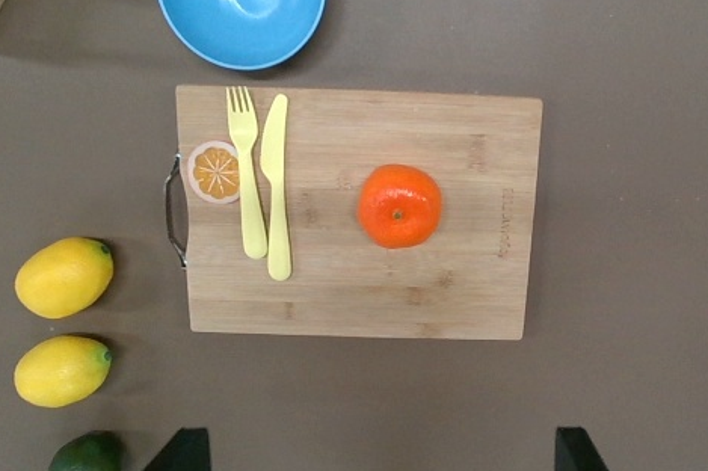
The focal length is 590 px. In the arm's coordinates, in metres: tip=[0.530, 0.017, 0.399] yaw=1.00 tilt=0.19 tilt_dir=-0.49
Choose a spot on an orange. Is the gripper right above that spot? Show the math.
Orange: at (402, 201)
Spot straight below the gripper: (402, 183)
Error right in the picture ≈ 0.000 m
Error up in the picture ≈ -0.014 m
Picture right, in the arm's axes = (cos(yaw), sin(yaw)) = (cos(1.00), sin(1.00)) = (0.540, 0.841)
Picture up, in the arm's axes = (-sin(yaw), cos(yaw)) = (-0.841, 0.540)
Move = error right × picture right + error up × picture up = 0.000 × (0.540, 0.841) + (-0.014) × (-0.841, 0.540) = (0.012, -0.008) m
Goal = tip + move = (0.530, 0.017) + (0.012, -0.008) = (0.542, 0.009) m
Distance to move = √(0.012² + (-0.008)²) = 0.014 m
Lined up (within 0.02 m)? 0.014 < 0.02, so yes
